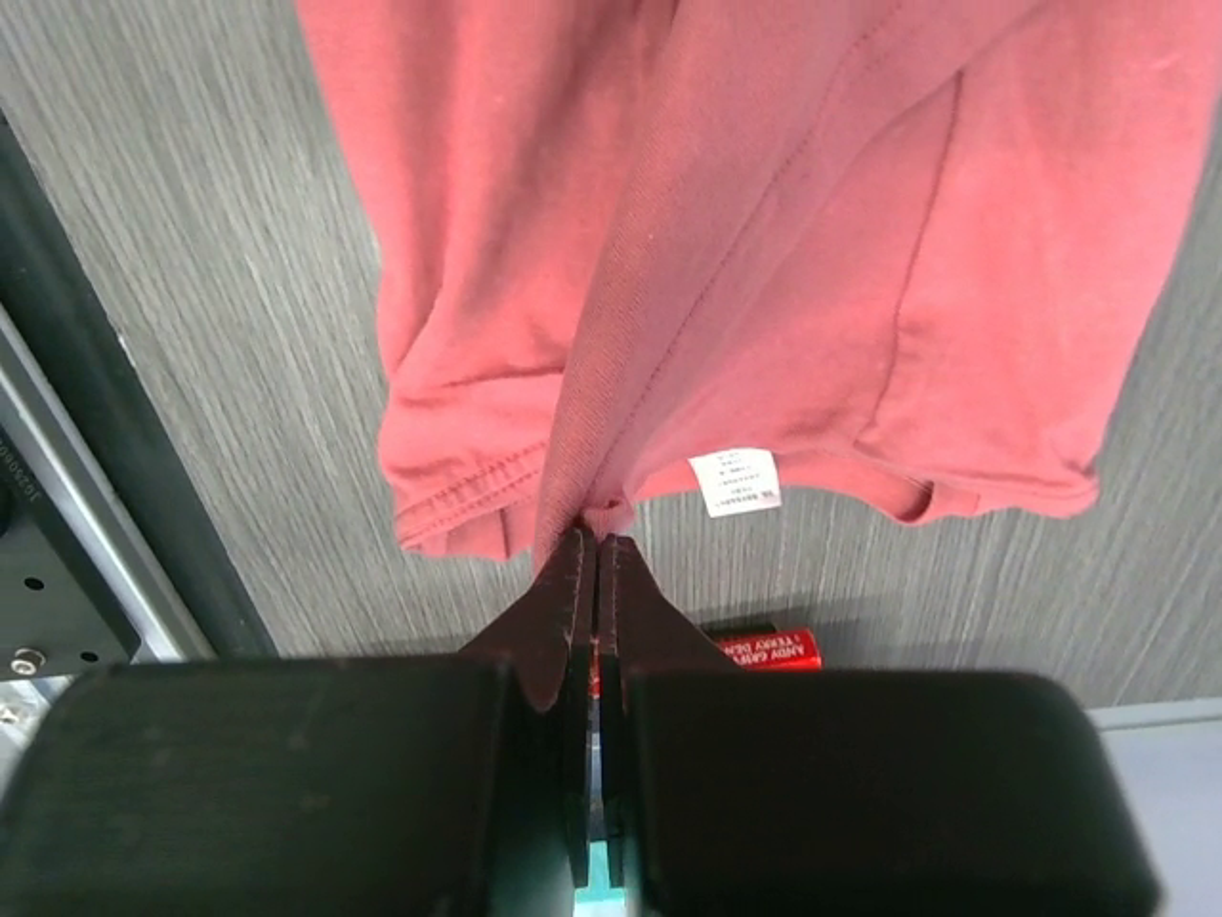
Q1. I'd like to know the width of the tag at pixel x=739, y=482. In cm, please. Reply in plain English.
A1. To fit around the tag at pixel x=739, y=482, the fingers should spread 2.5 cm.

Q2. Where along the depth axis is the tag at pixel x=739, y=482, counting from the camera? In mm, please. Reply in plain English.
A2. The tag at pixel x=739, y=482 appears at a camera distance of 252 mm.

